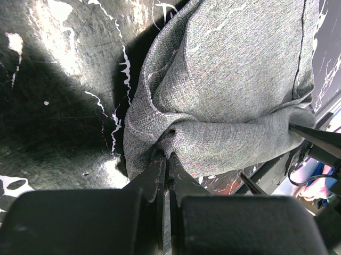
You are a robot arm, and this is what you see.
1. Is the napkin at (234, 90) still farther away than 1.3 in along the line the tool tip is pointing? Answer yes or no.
yes
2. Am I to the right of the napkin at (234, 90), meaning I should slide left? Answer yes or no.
no
